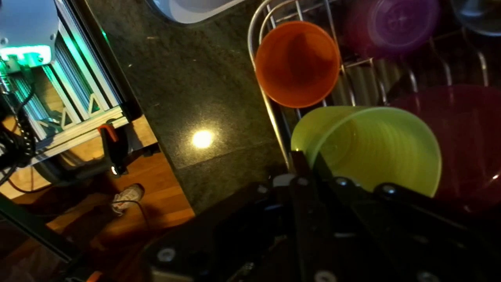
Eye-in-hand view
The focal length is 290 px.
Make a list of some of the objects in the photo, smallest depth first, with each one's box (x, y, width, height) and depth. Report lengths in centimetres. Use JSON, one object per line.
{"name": "purple plastic cup", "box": [344, 0, 96, 58], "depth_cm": 23.4}
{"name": "metal wire dish rack", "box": [248, 0, 253, 168], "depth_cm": 28.7}
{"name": "dark red plate", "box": [391, 85, 110, 128], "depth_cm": 30.7}
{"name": "orange cup", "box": [255, 21, 85, 87], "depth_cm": 32.1}
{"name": "white electronic device", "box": [0, 0, 59, 72], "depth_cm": 48.4}
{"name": "black clamp", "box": [33, 122, 98, 64], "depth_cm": 57.0}
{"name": "shoe", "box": [112, 184, 32, 31], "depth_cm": 165.9}

